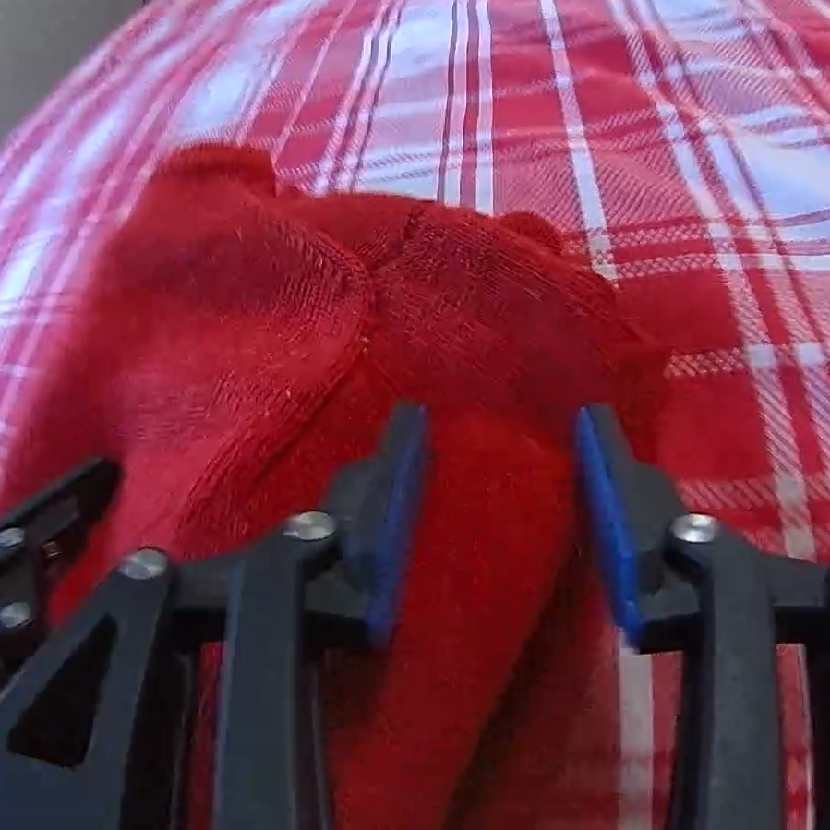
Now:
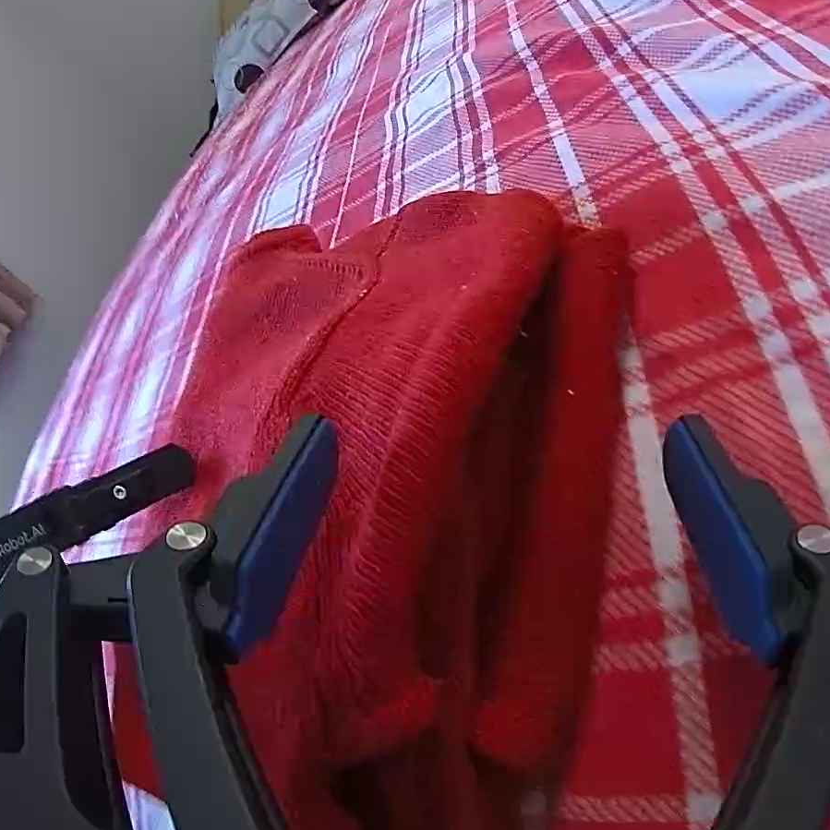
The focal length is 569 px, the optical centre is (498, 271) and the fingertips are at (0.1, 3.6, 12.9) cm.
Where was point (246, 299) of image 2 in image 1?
[171, 226]
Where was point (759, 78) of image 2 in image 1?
out of view
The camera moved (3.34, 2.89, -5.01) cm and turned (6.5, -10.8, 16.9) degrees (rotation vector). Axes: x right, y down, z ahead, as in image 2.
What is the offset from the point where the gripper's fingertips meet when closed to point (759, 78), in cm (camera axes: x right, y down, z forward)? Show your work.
Same point in image 1: out of view, so can't triangulate
Depth ≈ 21.3 cm
Right of the camera ≈ 11.1 cm
Down from the camera ≈ -8.2 cm
From the fingertips = (right, down, depth) - fingertips = (11.1, -8.2, 21.3) - (0.1, 3.6, 12.9) = (11.0, -11.8, 8.4) cm
Is that point where the fingertips would close? no
